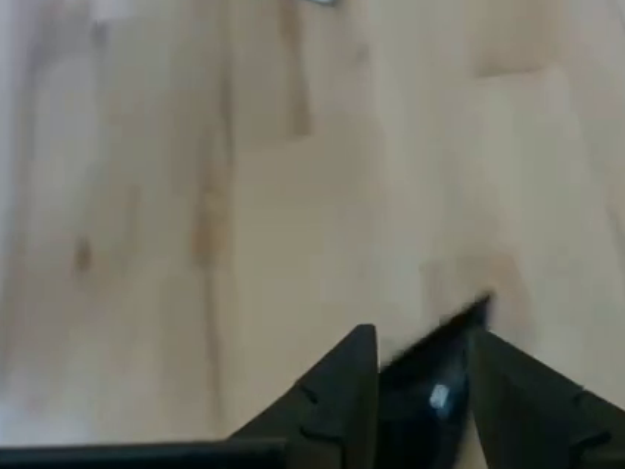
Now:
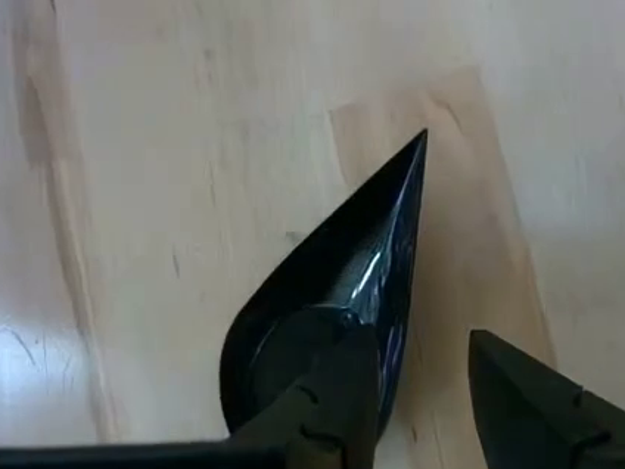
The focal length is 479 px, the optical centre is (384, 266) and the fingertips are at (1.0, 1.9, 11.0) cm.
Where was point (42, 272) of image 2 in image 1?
[191, 349]
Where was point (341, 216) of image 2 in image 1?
[425, 346]
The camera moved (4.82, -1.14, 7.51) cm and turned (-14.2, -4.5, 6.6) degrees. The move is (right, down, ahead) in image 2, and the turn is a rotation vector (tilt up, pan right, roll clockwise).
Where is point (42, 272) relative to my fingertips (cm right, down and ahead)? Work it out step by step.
In image 1: (191, 349)
Lens distortion: small
Without the rotation = (191, 349) rotated by (14.2, 4.5, -6.6) degrees = (240, 248)
Shift in x = 240 - 42 = 198 px
Pixels from centre = 240 - 384 = -144 px
Depth = (focal length * move right - pixels from centre * move ahead) / shift = (479 * 4.82 - (-144) * 7.51) / 198 = (2308.78 - (-1081.44)) / 198 = 3390.22 / 198 = 17.1 cm
Right of the camera ~ -12.4 cm
Down from the camera ~ 0.2 cm
Offset = (right, down, depth) - fingertips = (-12.4, 0.2, 17.1) - (1.0, 1.9, 11.0) = (-13.4, -1.7, 6.1) cm
Would the fingertips close on that exact spot? no
